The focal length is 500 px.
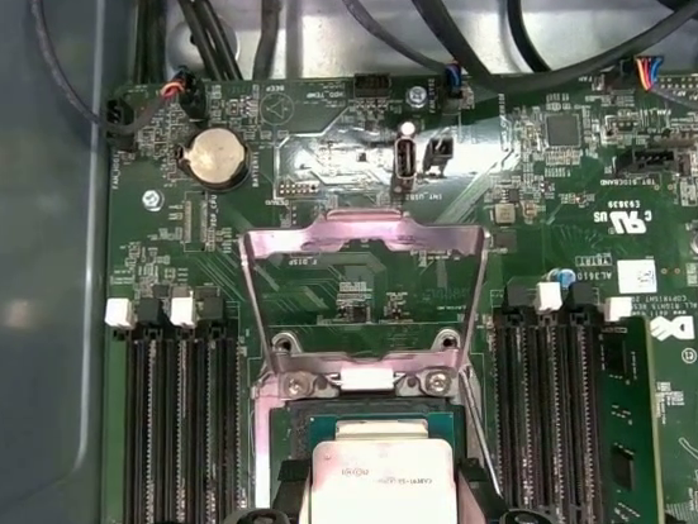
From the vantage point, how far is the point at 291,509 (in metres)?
0.119

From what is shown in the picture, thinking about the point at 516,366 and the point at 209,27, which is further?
the point at 209,27

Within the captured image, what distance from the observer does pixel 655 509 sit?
13.2 centimetres

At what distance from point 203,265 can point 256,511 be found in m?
0.091

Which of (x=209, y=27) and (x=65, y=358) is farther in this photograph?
(x=209, y=27)

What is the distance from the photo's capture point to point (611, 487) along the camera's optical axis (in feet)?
0.505

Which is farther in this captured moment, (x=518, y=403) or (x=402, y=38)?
(x=402, y=38)

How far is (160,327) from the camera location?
0.534 ft

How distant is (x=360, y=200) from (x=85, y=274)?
0.096 m

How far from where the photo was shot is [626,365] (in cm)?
14.6

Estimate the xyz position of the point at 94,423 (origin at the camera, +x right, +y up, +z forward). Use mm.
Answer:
(-85, -54, 166)

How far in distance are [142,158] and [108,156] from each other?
1.2cm

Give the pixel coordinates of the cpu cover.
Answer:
(360, 233)

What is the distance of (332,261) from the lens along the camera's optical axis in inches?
6.89

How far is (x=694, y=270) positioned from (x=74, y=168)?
0.212 meters

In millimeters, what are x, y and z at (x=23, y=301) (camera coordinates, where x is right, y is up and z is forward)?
(-89, -11, 137)

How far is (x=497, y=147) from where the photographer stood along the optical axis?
0.585 feet

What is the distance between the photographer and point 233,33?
0.669ft
